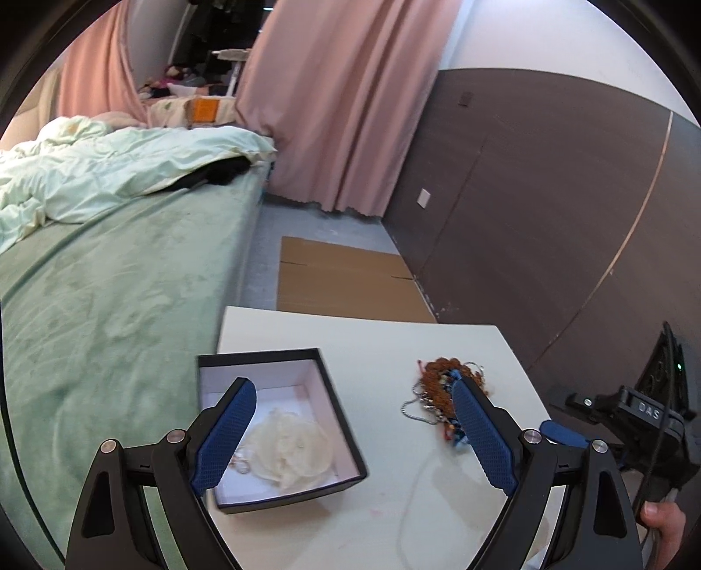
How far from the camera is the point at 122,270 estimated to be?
282 mm

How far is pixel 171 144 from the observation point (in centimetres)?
60.9

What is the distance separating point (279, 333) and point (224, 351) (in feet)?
0.223

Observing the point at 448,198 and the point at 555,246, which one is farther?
the point at 448,198

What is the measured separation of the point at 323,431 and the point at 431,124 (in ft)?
5.329

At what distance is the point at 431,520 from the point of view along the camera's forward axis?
7.12 inches

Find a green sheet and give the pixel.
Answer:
(109,316)

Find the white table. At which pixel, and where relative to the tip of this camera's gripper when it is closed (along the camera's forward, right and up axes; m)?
[377, 342], offset (0.206, 0.030, -0.012)

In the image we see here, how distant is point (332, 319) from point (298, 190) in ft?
4.689

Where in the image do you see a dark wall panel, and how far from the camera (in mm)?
(547, 211), 641 mm

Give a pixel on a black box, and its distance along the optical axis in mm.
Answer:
(335,409), 194 mm

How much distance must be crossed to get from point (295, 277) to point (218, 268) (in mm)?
749

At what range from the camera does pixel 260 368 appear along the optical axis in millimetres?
212

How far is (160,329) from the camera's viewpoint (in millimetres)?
246

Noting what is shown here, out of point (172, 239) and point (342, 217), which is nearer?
point (172, 239)

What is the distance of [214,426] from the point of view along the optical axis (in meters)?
0.073

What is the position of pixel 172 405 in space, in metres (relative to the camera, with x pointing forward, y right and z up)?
(0.196, -0.167, -0.092)

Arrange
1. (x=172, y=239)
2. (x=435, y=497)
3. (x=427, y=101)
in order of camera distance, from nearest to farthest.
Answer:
(x=435, y=497) < (x=172, y=239) < (x=427, y=101)

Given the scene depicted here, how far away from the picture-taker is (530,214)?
2.333 feet

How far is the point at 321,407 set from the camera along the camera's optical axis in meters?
0.215

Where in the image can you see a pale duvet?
(109,171)

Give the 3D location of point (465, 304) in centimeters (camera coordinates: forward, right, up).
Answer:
(100.1, 44.1, 0.1)
